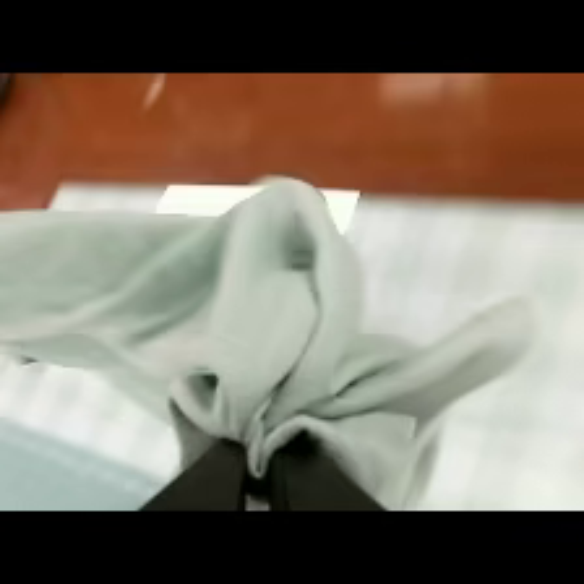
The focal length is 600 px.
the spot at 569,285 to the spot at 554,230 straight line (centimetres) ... 6.3
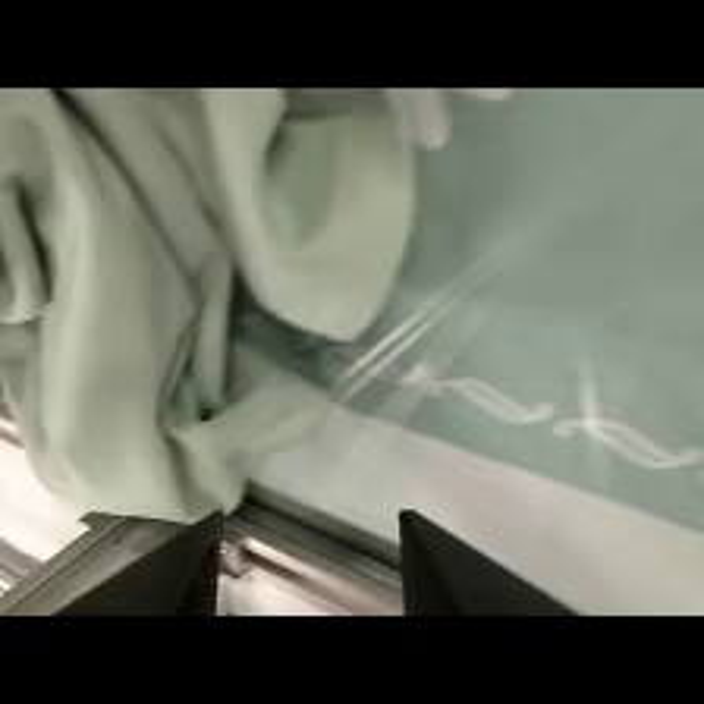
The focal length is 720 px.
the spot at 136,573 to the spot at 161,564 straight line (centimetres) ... 0.7
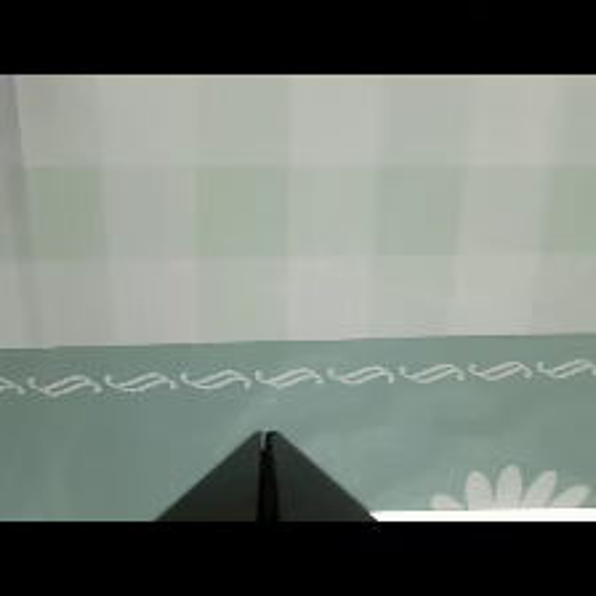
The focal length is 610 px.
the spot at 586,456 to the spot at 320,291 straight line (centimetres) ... 18.7
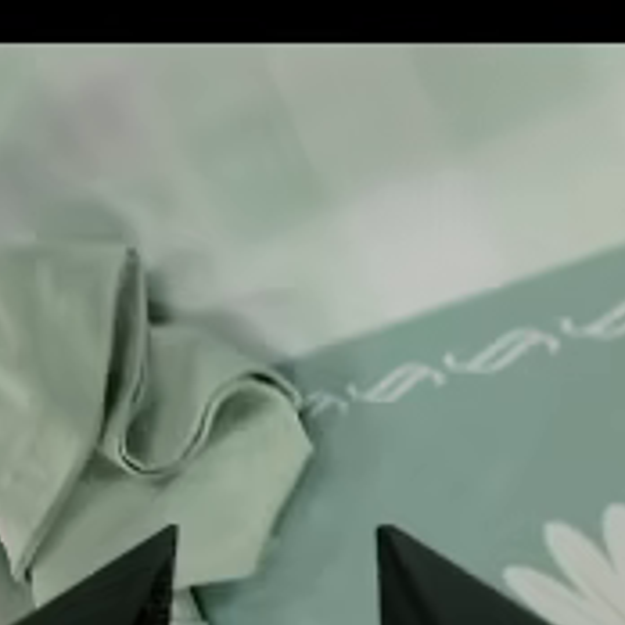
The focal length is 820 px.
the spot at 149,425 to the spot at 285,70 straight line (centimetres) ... 15.0
